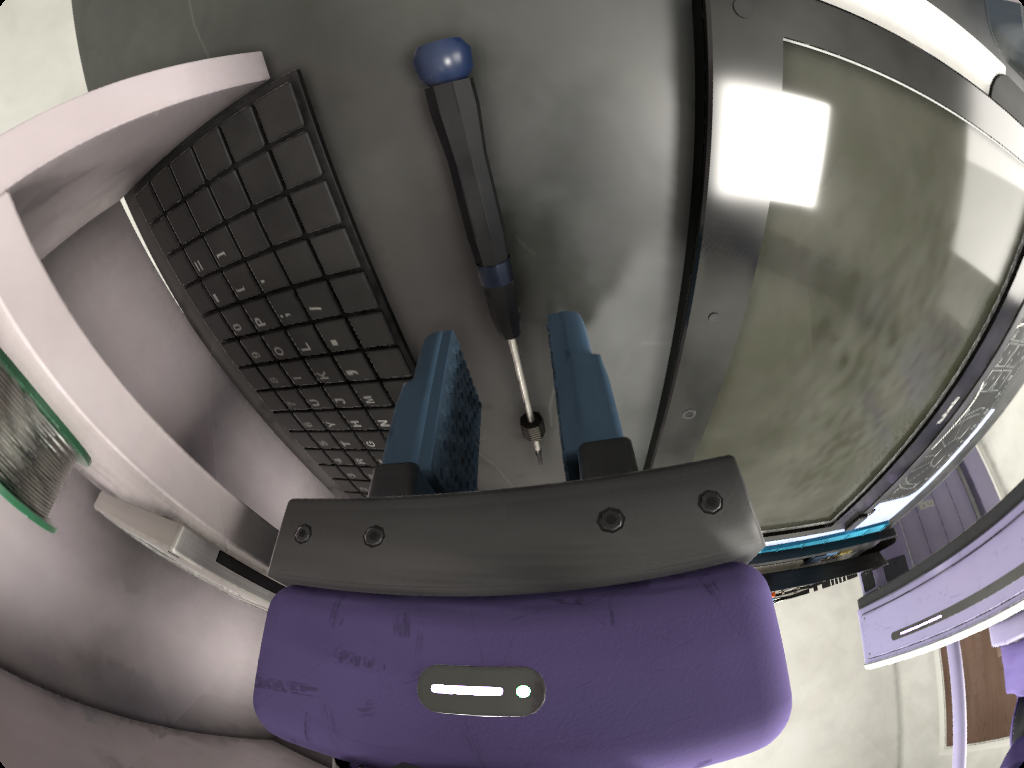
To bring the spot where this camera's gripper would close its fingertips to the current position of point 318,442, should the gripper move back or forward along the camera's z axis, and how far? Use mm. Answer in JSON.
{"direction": "forward", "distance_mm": 86}

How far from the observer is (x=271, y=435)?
0.224m

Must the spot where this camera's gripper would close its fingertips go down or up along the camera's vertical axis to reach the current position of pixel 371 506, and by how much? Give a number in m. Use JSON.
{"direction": "down", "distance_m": 0.031}

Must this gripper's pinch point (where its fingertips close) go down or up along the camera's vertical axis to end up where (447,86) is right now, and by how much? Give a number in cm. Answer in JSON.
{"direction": "up", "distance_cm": 6.9}

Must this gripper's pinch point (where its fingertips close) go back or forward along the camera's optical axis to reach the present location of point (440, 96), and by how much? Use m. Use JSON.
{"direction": "back", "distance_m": 0.053}

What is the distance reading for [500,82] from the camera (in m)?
0.085

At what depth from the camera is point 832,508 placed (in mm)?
226

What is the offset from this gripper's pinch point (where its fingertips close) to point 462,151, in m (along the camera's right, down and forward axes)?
(-0.013, -0.056, -0.041)

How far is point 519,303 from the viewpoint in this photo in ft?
0.460

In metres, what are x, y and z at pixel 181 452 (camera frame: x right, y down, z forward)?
(-0.074, 0.015, 0.063)

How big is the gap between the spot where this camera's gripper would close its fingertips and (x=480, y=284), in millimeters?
32

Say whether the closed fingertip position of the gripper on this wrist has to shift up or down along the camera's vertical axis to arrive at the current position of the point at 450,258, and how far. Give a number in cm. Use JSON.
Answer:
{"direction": "up", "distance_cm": 3.7}

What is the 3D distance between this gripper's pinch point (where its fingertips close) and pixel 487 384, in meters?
0.044

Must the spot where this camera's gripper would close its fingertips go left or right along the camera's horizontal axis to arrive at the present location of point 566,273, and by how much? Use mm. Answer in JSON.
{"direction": "right", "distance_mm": 19}

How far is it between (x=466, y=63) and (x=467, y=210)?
0.043m

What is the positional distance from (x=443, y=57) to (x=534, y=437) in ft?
0.514

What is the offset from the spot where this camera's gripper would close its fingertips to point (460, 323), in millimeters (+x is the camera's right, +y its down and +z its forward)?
(-20, -17, 18)

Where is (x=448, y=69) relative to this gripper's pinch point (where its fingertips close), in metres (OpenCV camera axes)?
(-0.015, -0.072, -0.059)

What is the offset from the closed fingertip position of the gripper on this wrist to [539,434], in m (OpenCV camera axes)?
(0.013, 0.031, 0.049)
